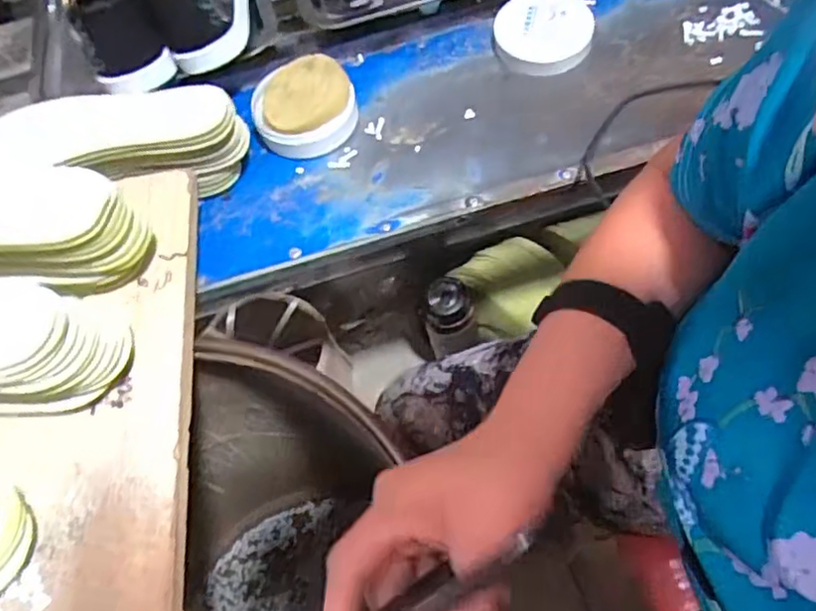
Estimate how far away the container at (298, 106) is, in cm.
64.2
